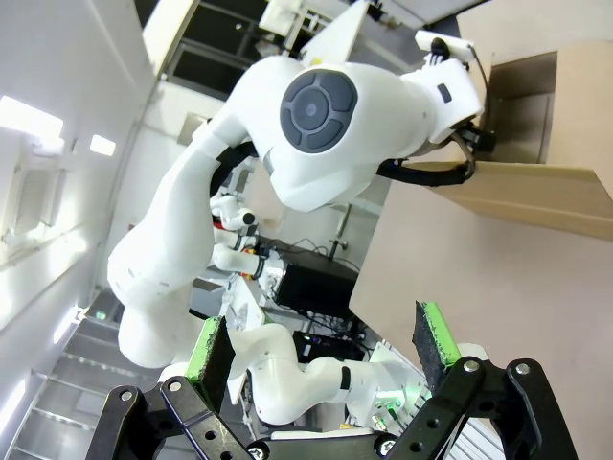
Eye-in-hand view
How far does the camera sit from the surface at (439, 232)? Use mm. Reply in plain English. Relative to the camera, the surface at (439, 232) sits at a depth of 699 mm.
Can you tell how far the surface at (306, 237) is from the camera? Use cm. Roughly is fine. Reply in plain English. Along the camera's viewing axis, the surface at (306, 237) is 342 cm out.
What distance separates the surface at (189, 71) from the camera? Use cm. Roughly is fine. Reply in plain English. The range from the camera to the surface at (189, 71) is 497 cm.
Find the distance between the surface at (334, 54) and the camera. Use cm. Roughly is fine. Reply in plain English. The surface at (334, 54) sits 174 cm from the camera.
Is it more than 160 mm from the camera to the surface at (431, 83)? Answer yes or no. yes
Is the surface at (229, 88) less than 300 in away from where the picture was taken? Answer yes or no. yes
